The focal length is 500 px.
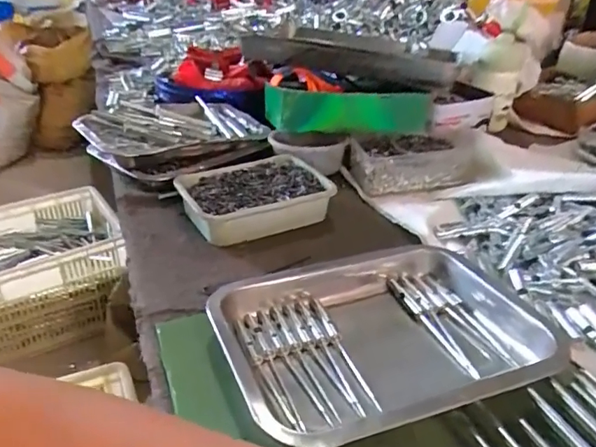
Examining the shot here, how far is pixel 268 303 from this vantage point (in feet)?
1.548

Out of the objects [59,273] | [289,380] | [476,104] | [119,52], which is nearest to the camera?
[289,380]

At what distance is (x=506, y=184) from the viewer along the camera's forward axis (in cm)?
62.2

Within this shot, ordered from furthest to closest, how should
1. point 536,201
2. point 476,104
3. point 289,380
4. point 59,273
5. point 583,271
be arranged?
point 59,273, point 476,104, point 536,201, point 583,271, point 289,380

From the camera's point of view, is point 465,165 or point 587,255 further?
point 465,165

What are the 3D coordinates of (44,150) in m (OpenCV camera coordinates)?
(-0.940, -0.270, 1.828)

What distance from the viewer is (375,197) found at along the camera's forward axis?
0.700 metres

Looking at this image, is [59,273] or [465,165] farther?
[59,273]

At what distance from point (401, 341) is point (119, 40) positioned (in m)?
1.357

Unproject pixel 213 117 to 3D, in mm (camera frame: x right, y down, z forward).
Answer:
(-138, -169, 818)

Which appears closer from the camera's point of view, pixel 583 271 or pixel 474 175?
pixel 583 271

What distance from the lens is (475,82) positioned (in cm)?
87.1

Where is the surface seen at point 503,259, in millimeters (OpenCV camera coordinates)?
(212, 39, 541)

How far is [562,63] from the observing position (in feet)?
3.450

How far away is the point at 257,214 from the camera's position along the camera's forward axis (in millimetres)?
571

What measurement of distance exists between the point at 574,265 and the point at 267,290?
0.990 ft

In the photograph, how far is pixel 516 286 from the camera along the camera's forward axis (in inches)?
19.89

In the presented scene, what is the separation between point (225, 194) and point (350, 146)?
0.211 meters

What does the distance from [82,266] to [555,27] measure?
1.193 m

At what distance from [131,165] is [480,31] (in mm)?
702

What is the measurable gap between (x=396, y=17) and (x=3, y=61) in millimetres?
1549

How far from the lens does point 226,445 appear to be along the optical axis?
27.3 centimetres

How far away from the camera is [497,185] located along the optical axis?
0.627 metres
